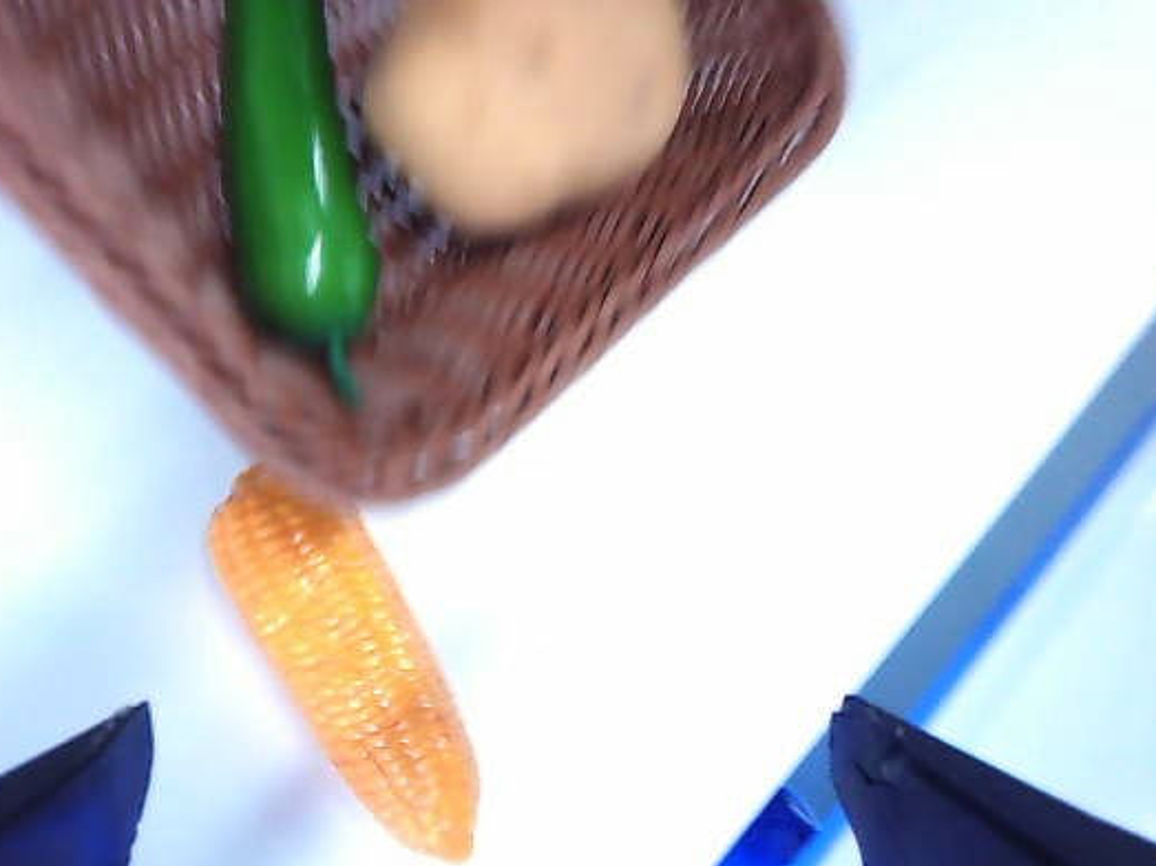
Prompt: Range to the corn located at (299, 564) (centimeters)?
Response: 27.4 centimeters

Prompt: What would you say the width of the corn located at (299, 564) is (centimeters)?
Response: 3.9 centimeters

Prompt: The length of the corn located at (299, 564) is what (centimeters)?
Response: 12.7 centimeters

